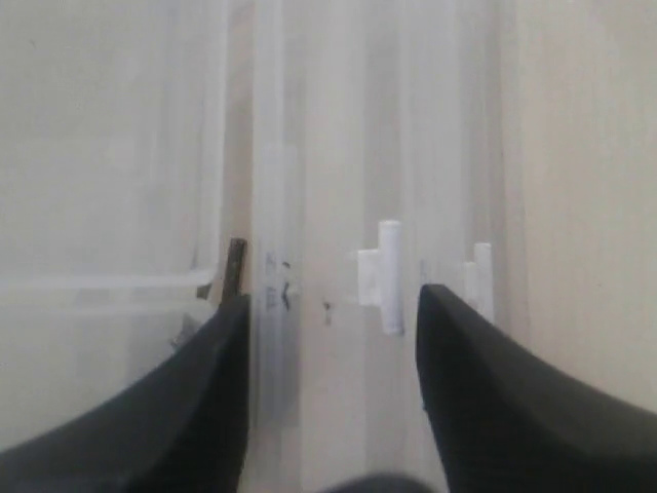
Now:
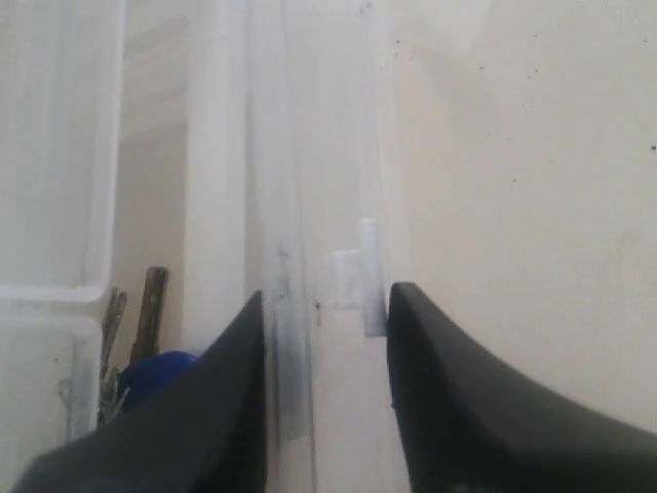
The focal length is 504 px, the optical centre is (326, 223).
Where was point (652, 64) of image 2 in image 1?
out of view
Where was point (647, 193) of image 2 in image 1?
out of view
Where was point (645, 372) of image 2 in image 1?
out of view
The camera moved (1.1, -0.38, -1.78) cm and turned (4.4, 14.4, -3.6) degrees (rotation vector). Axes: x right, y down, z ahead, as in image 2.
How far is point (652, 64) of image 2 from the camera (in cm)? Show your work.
In image 1: out of view, so can't triangulate
Depth ≈ 17.8 cm
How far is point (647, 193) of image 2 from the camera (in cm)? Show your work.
In image 1: out of view, so can't triangulate
Depth ≈ 17.2 cm
